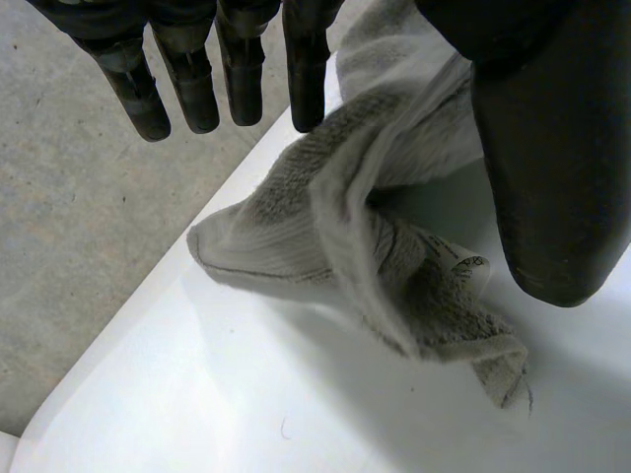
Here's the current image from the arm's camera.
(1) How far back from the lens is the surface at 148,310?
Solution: I'd say 494 mm.
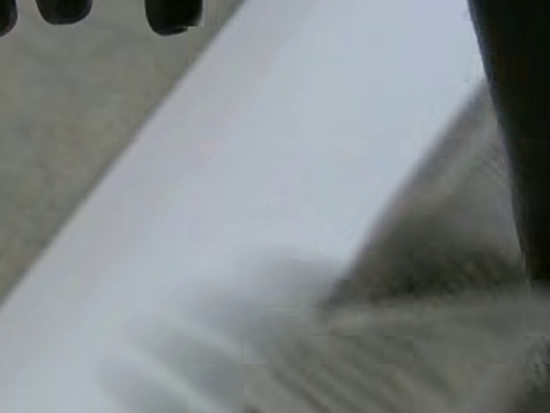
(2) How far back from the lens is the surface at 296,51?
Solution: I'd say 460 mm.
